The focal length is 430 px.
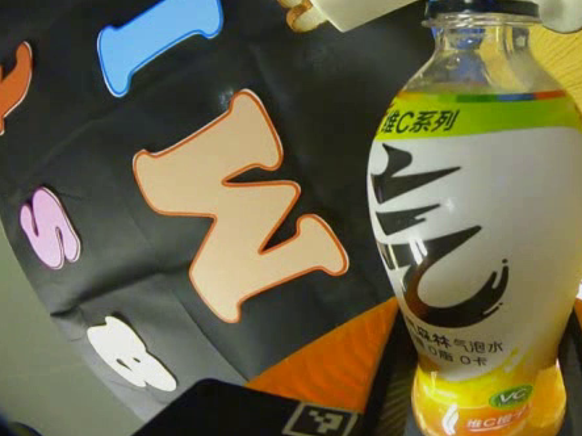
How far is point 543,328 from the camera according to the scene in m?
0.09

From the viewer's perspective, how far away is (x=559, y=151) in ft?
0.23

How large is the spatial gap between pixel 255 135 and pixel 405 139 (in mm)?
622

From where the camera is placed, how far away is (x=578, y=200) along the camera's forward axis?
73 mm

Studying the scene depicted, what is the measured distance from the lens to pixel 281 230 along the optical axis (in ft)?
2.27

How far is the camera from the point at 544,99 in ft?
0.24

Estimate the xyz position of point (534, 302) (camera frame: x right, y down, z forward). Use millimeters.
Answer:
(52, 24, 82)

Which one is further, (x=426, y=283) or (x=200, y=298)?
(x=200, y=298)

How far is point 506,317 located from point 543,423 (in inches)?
2.83

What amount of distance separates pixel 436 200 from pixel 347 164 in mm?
575

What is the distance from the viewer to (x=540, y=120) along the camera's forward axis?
71mm

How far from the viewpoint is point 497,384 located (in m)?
0.10

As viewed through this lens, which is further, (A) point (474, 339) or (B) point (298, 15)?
(B) point (298, 15)

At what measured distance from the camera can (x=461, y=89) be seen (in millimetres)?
80

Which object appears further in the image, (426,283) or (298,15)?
(298,15)

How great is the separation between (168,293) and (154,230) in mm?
134

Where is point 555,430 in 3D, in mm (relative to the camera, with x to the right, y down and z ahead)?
(80, 96, 117)

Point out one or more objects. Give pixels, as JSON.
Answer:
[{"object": "water bottle", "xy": [484, 227]}]
